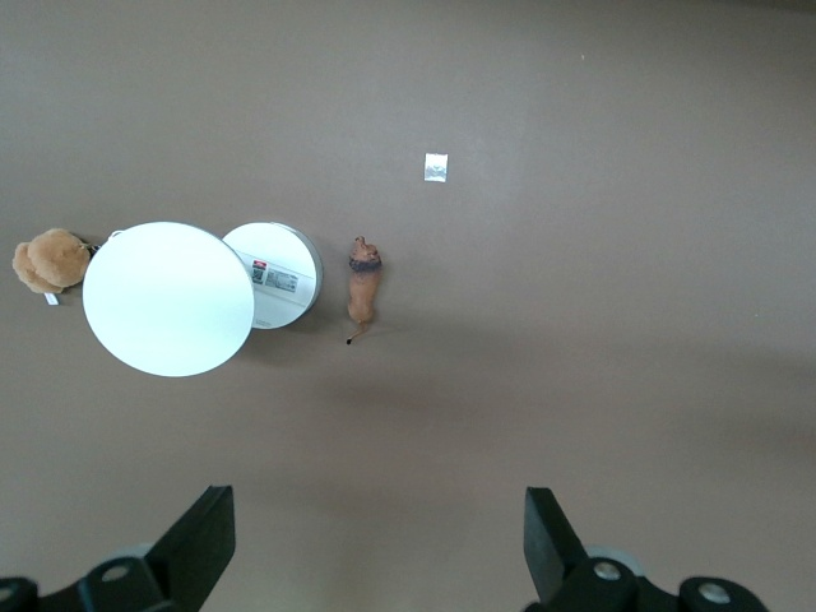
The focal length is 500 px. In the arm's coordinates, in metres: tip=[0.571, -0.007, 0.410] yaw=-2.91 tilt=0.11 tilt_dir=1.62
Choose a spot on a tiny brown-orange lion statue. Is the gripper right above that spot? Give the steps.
Tiny brown-orange lion statue: at (366, 264)
Spot straight below the gripper: (410, 293)
Offset right in the image ≈ -0.042 m
Offset up in the image ≈ 0.043 m
Image right, in the arm's axes = (cos(yaw), sin(yaw)) = (cos(-2.91), sin(-2.91)) = (-0.973, -0.230)
Image up, in the arm's axes = (-sin(yaw), cos(yaw)) = (0.230, -0.973)
Move = offset right × image right + offset up × image up = -0.042 × (-0.973, -0.230) + 0.043 × (0.230, -0.973) = (0.051, -0.032) m
New position = tip + move = (0.571, -0.007) + (0.051, -0.032) = (0.622, -0.039) m
Distance to move = √(0.051² + (-0.032)²) = 0.060 m
Lined up (within 0.02 m)? 0.060 ≥ 0.02, so no
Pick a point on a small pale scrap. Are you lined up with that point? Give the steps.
Small pale scrap: at (435, 162)
Spot straight below the gripper: (410, 293)
Offset right in the image ≈ 0.031 m
Offset up in the image ≈ 0.147 m
Image right, in the arm's axes = (cos(yaw), sin(yaw)) = (cos(-2.91), sin(-2.91)) = (-0.973, -0.230)
Image up, in the arm's axes = (-sin(yaw), cos(yaw)) = (0.230, -0.973)
Move = offset right × image right + offset up × image up = 0.031 × (-0.973, -0.230) + 0.147 × (0.230, -0.973) = (0.004, -0.150) m
New position = tip + move = (0.571, -0.007) + (0.004, -0.150) = (0.575, -0.157) m
Distance to move = √(0.004² + (-0.150)²) = 0.150 m
Lined up (within 0.02 m)? 0.150 ≥ 0.02, so no
